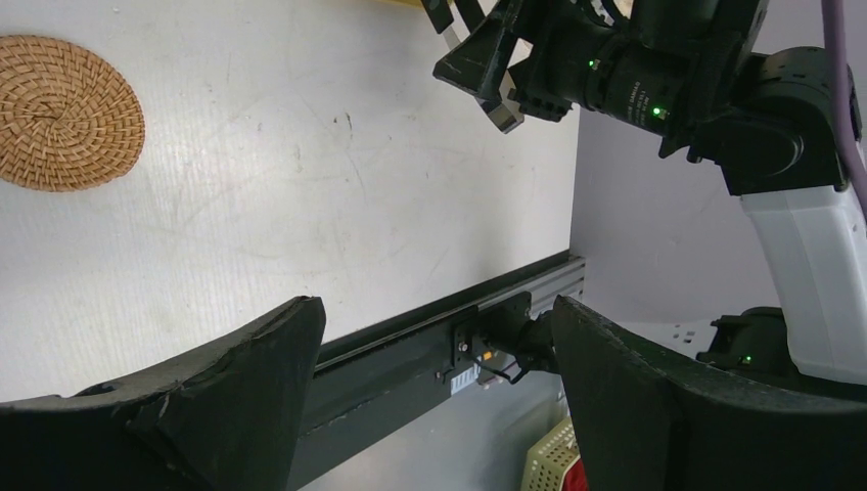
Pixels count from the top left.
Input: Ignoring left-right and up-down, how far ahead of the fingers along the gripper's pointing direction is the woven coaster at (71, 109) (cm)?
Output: 17.6
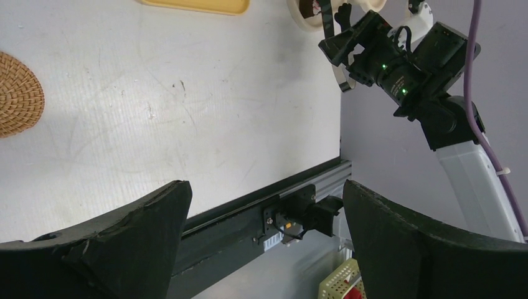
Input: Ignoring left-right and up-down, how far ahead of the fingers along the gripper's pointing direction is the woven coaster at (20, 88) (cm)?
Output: 16.7
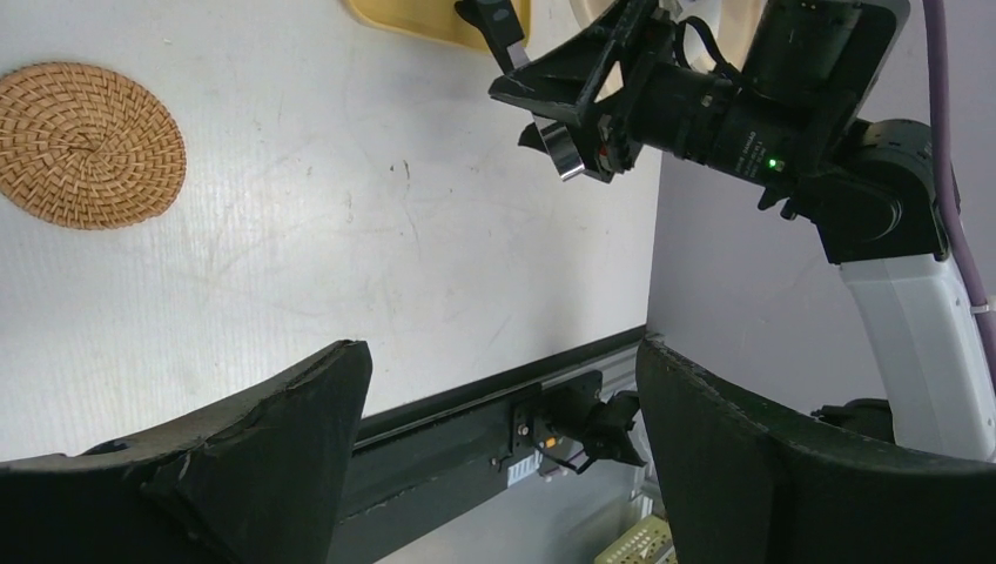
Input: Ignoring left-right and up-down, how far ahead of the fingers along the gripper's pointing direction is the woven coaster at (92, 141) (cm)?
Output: 18.0
